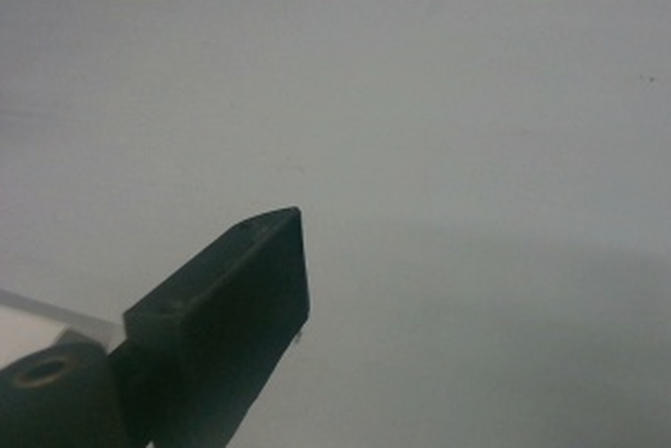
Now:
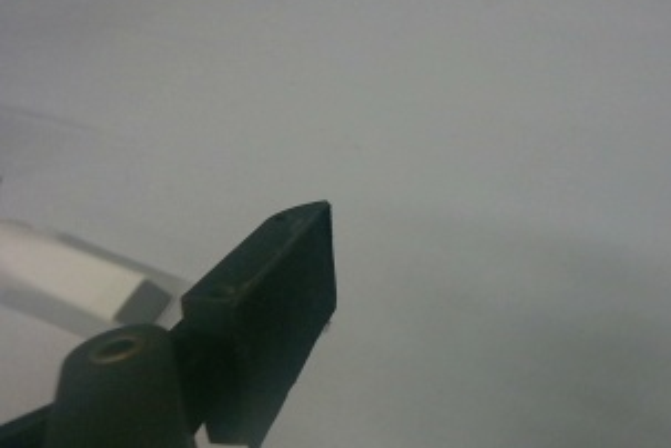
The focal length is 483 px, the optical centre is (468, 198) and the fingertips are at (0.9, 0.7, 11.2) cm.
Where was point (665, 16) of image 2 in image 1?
[610, 14]
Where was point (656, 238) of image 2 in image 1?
[639, 238]
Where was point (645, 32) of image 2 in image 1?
[591, 30]
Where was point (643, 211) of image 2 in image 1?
[614, 214]
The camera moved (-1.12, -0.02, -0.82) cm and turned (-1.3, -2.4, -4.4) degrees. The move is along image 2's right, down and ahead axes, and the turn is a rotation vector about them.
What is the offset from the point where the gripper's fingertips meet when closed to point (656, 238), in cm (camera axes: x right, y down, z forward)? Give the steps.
In image 1: (639, 238)
Lens distortion: small
Without the rotation = (639, 238) rotated by (1.3, 2.4, 4.4) degrees = (659, 241)
Disparity in x = 659 − 656 = 3 px, too small to triangulate
Depth by eye ≈ 17.3 cm
Right of the camera = (x − centre x) × depth ÷ focal length = (656 − 468) × 17.3 ÷ 483 = 6.7 cm
Down from the camera = (y − centre y) × depth ÷ focal length = (238 − 198) × 17.3 ÷ 483 = 1.4 cm
Offset = (right, down, depth) − fingertips = (6.7, 1.4, 17.3) − (0.9, 0.7, 11.2) = (5.8, 0.7, 6.1) cm
Between the fingers? no
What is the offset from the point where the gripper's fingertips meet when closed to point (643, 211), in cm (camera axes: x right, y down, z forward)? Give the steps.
In image 1: (614, 214)
Lens distortion: small
Without the rotation = (614, 214) rotated by (1.3, 2.4, 4.4) degrees = (635, 215)
Disparity in x = 635 − 643 = -8 px, too small to triangulate
Depth by eye ≈ 18.0 cm
Right of the camera = (x − centre x) × depth ÷ focal length = (643 − 468) × 18.0 ÷ 483 = 6.5 cm
Down from the camera = (y − centre y) × depth ÷ focal length = (211 − 198) × 18.0 ÷ 483 = 0.5 cm
Offset = (right, down, depth) − fingertips = (6.5, 0.5, 18.0) − (0.9, 0.7, 11.2) = (5.6, -0.2, 6.8) cm
Between the fingers? no
